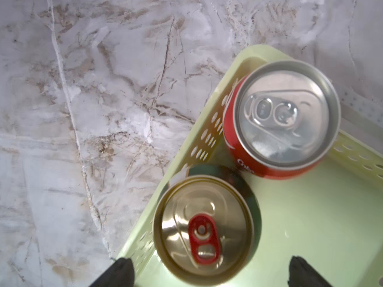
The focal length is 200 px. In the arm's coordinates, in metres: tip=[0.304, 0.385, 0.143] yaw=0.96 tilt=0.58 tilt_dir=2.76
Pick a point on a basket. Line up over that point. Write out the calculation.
Basket: at (328, 223)
Going straight down, the gripper lands at: (214, 261)
Gap right in the picture ≈ 0.104 m
Gap up in the picture ≈ -0.003 m
Picture right, in the arm's axes = (cos(yaw), sin(yaw)) = (cos(0.96), sin(0.96)) = (0.574, 0.819)
Picture up, in the arm's axes = (-sin(yaw), cos(yaw)) = (-0.819, 0.574)
Move = gap right × picture right + gap up × picture up = 0.104 × (0.574, 0.819) + (-0.003) × (-0.819, 0.574) = (0.062, 0.083) m
New position = tip + move = (0.304, 0.385) + (0.062, 0.083) = (0.366, 0.468) m
Distance to move = √(0.062² + 0.083²) = 0.104 m
Lined up before the move (within 0.02 m)? 0.104 ≥ 0.02, so no
